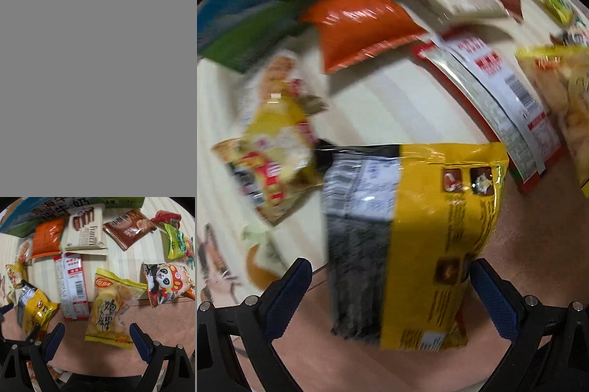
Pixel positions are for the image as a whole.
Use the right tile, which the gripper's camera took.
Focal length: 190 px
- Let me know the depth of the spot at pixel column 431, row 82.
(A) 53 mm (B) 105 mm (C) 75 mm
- B
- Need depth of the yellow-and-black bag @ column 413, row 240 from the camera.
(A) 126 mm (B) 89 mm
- B
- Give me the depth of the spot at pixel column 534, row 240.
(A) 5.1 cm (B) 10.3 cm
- B
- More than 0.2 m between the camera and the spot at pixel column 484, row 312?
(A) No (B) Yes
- A
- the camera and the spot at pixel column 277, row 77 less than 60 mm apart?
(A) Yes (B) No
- B
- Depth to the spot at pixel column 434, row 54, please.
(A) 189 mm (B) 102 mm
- B
